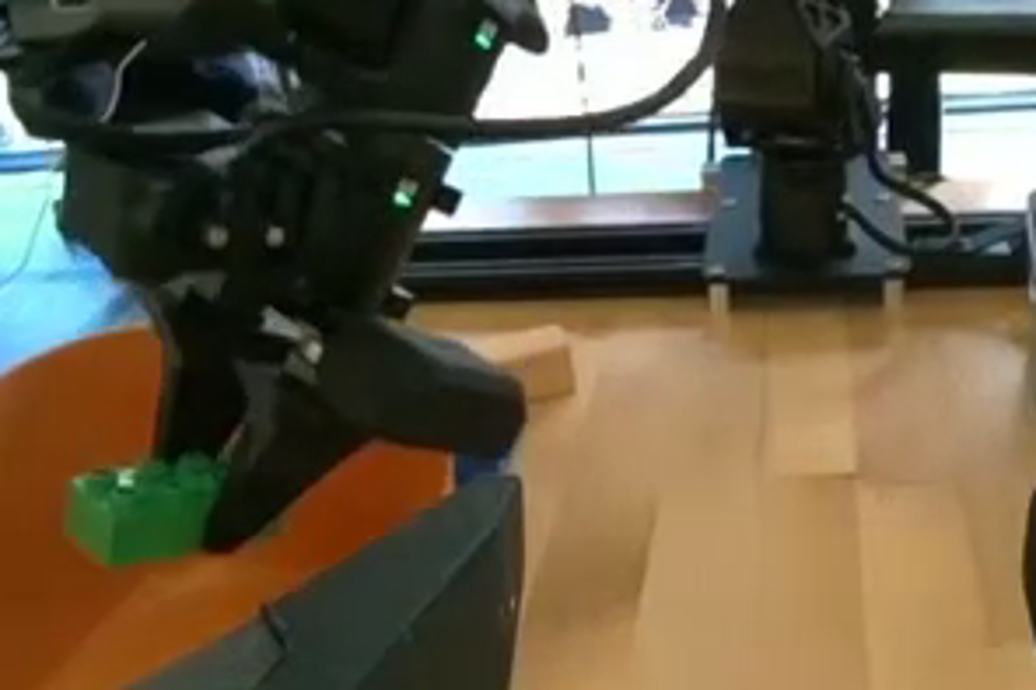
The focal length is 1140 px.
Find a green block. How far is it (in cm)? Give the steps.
Location: (141, 506)
Opposite edges: (67, 525), (213, 502)
Size in the image = √((213 - 67)² + (525 - 502)²) = 148 px
Physical size ≈ 4.9 cm
Depth = focal length × physical size / size in the image = 1140 × 4.9 / 148 = 37.7 cm
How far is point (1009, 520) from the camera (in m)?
0.499
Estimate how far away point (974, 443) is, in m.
0.551
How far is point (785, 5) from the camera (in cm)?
60.2
